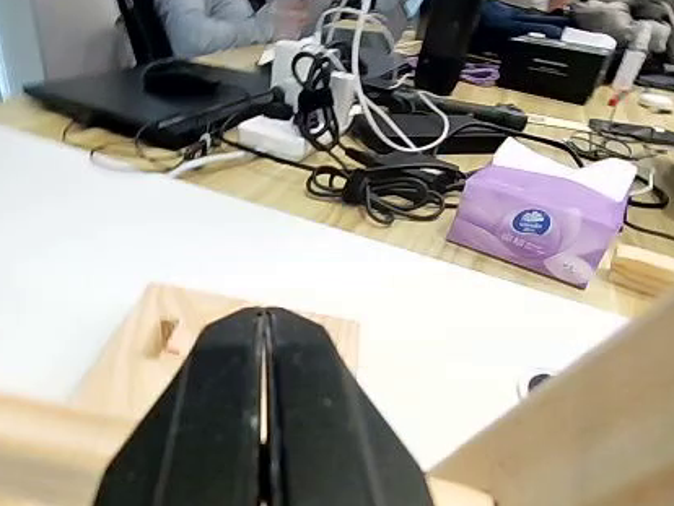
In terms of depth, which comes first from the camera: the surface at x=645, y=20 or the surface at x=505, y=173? The surface at x=505, y=173 is in front.
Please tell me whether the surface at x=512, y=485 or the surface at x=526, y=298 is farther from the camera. The surface at x=526, y=298 is the more distant one.
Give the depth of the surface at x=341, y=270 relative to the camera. It's about 38.9 cm away.
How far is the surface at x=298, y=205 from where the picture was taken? Around 50.0 cm.
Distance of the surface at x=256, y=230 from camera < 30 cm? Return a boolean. False
